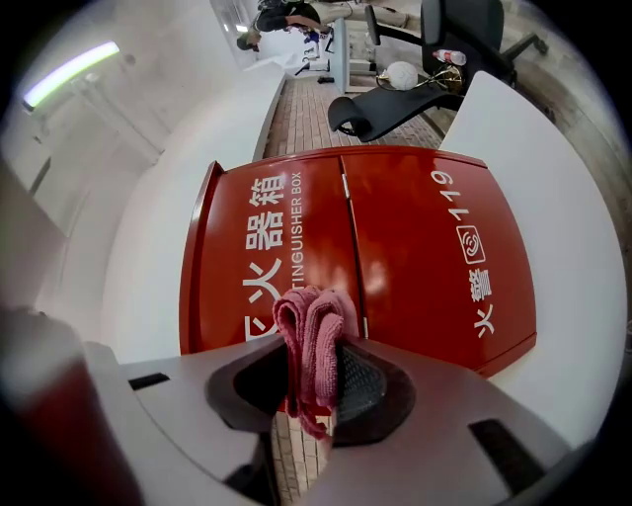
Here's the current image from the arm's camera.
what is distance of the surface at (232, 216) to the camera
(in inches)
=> 6.8 inches.
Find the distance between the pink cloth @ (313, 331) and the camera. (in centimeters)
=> 8.6 centimeters.
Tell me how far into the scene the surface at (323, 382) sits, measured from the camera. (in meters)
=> 0.074 meters.
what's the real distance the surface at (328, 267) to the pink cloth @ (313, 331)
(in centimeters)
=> 7.1 centimeters.
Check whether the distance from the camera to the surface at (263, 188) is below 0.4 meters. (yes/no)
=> Yes.
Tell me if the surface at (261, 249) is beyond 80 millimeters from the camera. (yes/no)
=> Yes.
